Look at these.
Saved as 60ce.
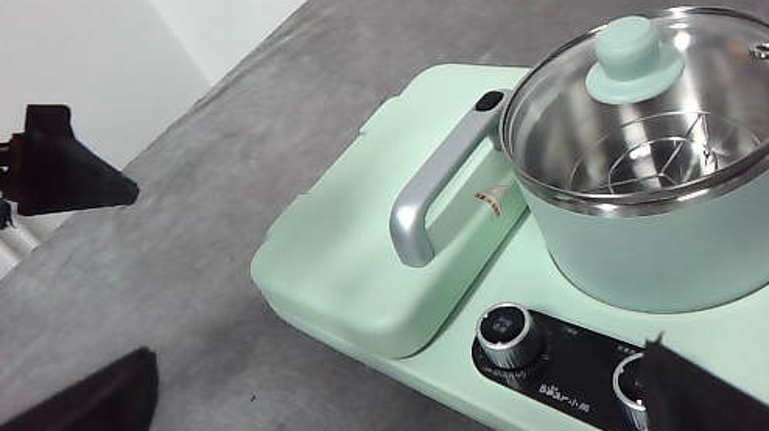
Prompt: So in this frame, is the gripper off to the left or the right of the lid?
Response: left

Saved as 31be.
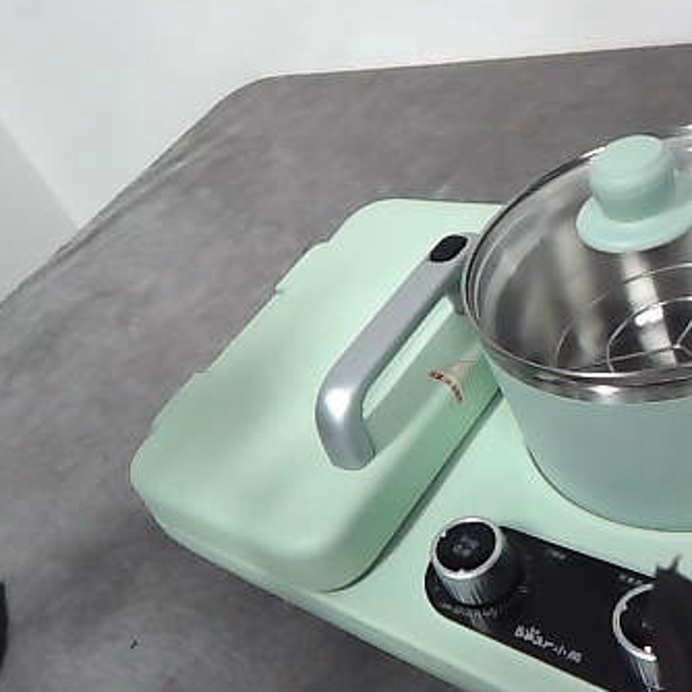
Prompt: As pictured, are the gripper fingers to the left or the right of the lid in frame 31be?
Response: left

